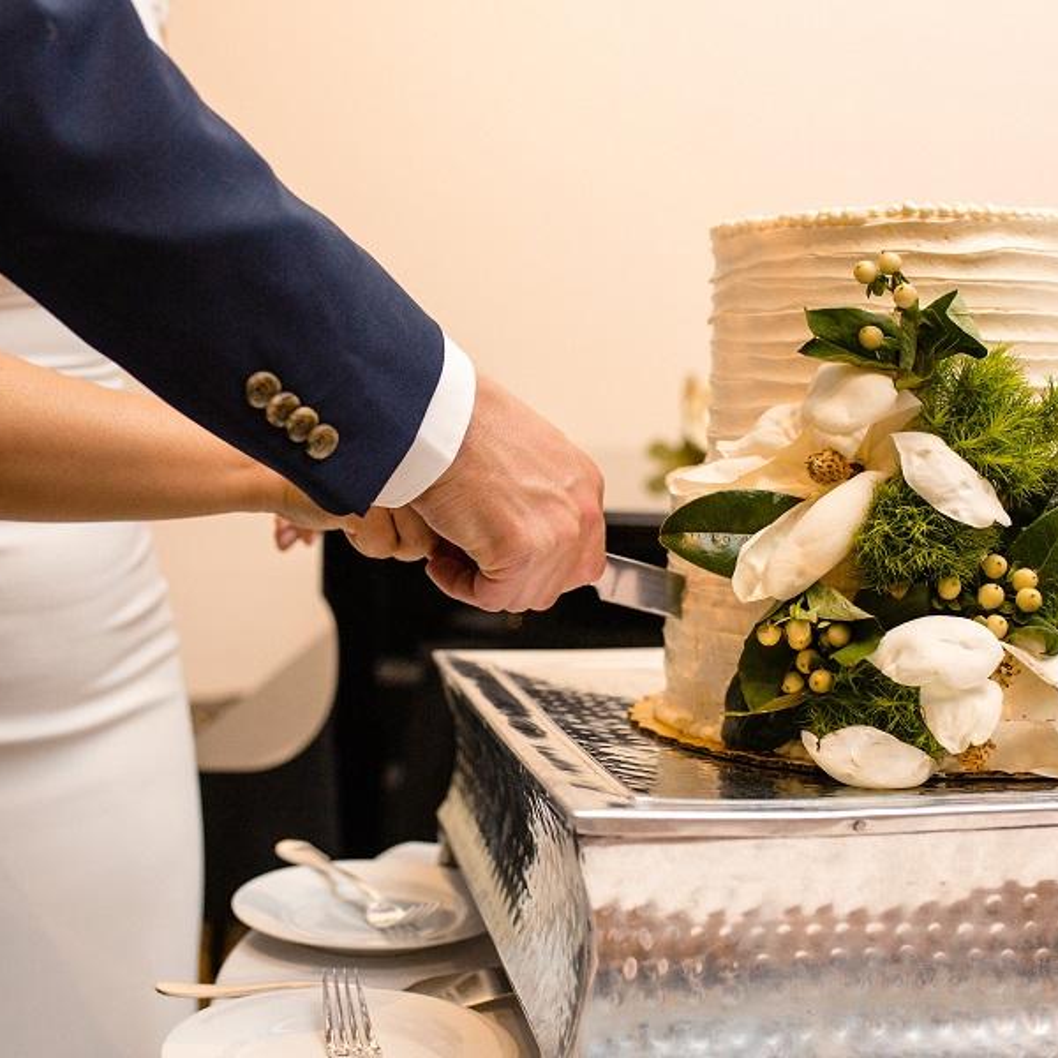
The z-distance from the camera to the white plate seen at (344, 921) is 52.1 in.
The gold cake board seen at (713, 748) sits 45.8 in from the camera.
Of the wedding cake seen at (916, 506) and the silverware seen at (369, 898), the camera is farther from the silverware.
